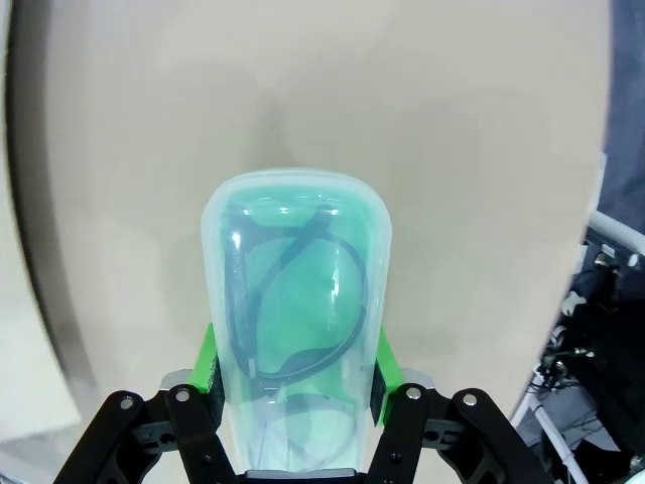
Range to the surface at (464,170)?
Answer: 185 millimeters
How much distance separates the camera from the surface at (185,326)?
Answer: 214 millimeters
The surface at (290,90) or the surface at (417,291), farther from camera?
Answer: the surface at (417,291)
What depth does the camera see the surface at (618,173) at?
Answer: 1023 millimeters
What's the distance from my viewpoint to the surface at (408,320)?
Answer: 219 millimeters
